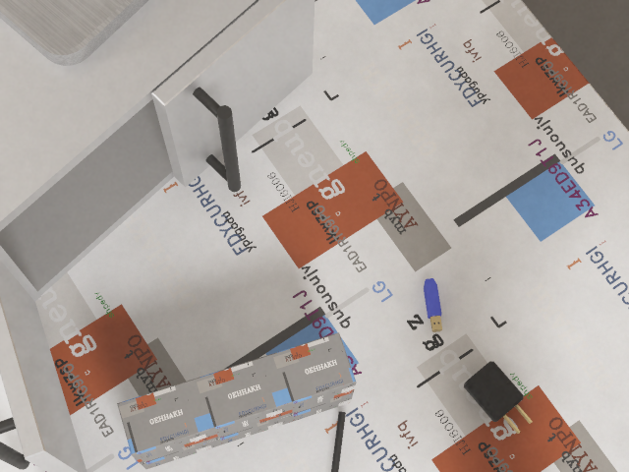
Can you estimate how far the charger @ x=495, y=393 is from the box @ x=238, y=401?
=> About 21.1cm, straight-line.
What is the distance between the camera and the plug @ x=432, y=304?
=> I'd estimate 93.0cm.
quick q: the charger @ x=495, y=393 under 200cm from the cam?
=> Yes.
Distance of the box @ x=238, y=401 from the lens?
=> I'd estimate 82.5cm.
